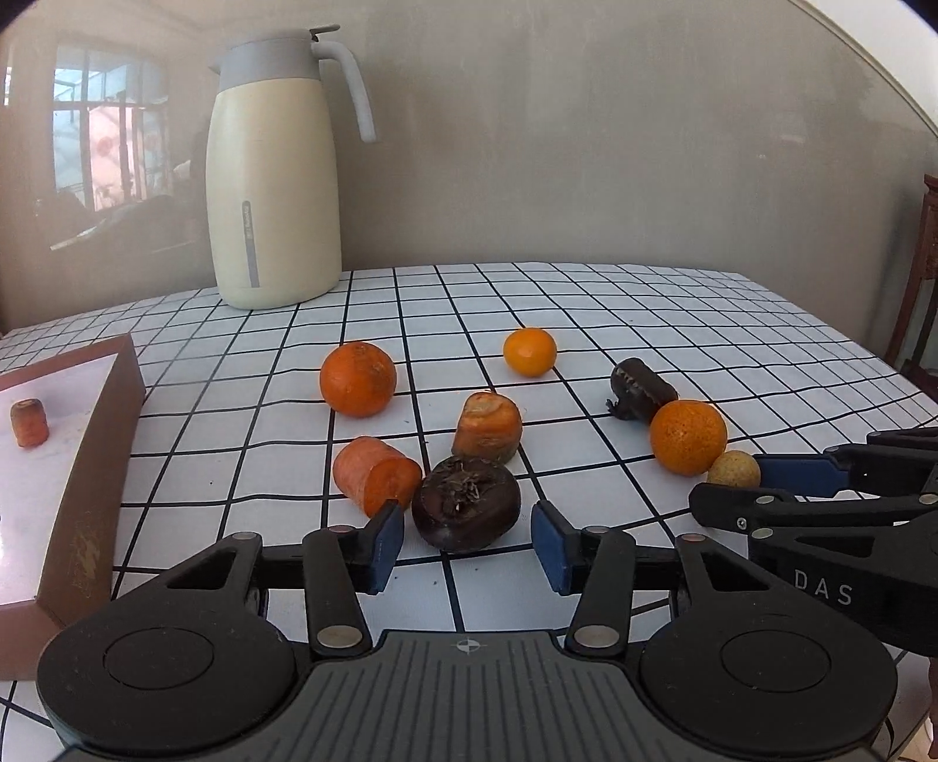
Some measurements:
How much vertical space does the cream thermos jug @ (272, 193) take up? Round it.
24cm
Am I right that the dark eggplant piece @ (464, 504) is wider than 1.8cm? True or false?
true
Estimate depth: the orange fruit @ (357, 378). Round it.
21cm
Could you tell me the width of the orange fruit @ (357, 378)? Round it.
4cm
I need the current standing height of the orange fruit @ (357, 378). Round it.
3cm
